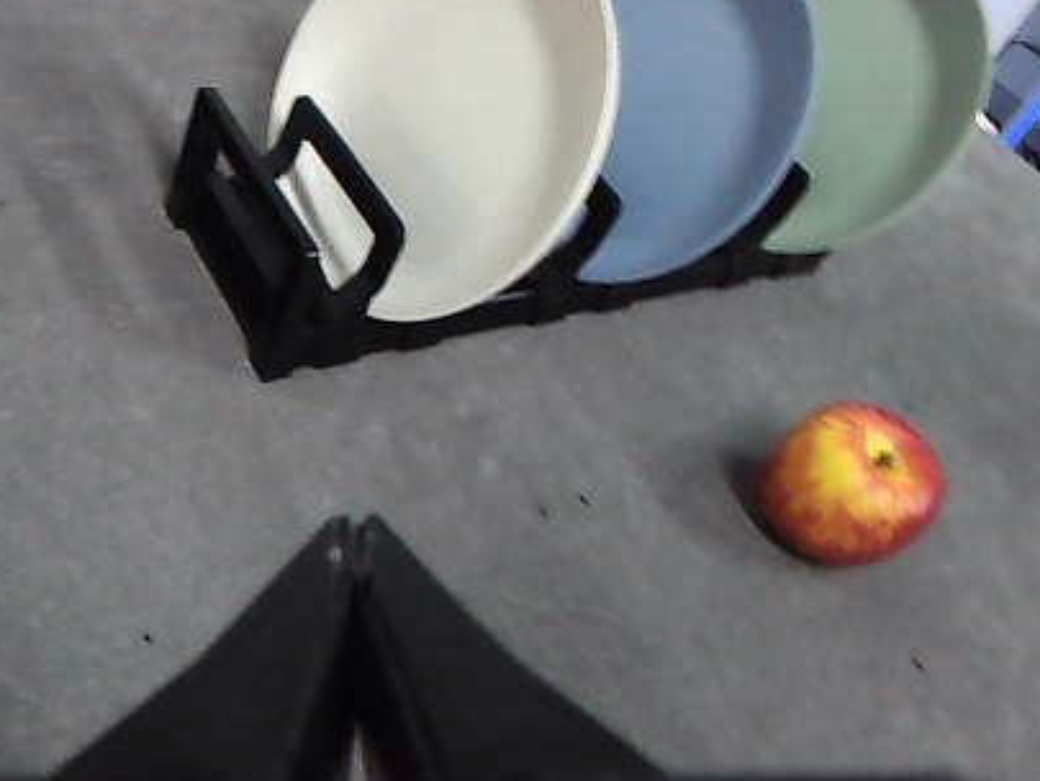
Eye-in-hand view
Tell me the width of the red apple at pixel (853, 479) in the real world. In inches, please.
3.2 inches
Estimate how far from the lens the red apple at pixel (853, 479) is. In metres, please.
0.519 metres
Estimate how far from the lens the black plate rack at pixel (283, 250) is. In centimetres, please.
53.2 centimetres
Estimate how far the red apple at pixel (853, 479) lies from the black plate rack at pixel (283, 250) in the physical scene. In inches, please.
10.8 inches
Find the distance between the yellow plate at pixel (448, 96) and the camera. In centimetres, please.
57.2 centimetres
